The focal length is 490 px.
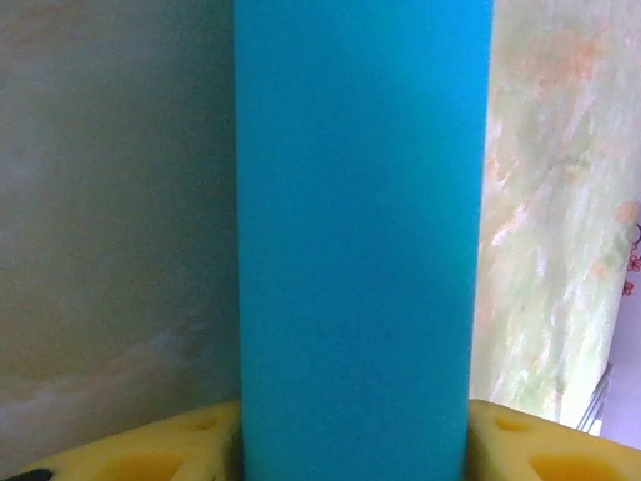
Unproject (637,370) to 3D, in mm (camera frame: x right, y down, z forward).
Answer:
(388, 159, 574)

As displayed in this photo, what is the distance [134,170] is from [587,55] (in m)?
0.252

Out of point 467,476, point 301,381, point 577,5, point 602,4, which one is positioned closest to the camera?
point 301,381

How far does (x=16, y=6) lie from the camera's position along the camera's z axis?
62 mm

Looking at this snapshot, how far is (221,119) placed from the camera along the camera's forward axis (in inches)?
3.46

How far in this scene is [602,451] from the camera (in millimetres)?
68

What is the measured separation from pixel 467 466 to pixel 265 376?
43mm

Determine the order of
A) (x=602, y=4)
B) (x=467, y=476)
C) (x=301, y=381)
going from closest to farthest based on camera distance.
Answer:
(x=301, y=381), (x=467, y=476), (x=602, y=4)

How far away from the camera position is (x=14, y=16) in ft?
0.205

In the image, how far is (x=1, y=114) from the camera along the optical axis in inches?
2.50

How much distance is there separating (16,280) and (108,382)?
0.023 m

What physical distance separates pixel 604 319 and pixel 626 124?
0.202 meters

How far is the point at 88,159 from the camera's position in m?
0.072

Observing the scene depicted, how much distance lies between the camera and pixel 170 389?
0.302 feet

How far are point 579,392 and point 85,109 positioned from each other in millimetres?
494

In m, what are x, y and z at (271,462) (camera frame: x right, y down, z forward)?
(-0.006, 0.029, 0.065)

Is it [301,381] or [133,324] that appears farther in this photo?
[133,324]

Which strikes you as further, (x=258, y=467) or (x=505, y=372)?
(x=505, y=372)

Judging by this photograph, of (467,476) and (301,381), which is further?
(467,476)

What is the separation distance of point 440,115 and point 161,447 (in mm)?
61

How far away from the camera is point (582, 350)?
410 mm

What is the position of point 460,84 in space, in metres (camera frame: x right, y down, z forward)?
(0.017, -0.018, 0.057)

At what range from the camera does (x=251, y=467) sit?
69 mm
